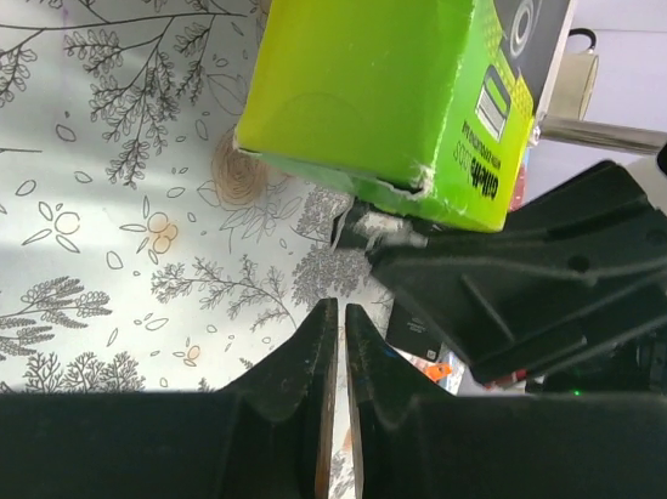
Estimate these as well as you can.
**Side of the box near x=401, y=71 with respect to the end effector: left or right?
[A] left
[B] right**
[B] right

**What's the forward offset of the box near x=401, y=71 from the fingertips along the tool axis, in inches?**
0.4 inches.

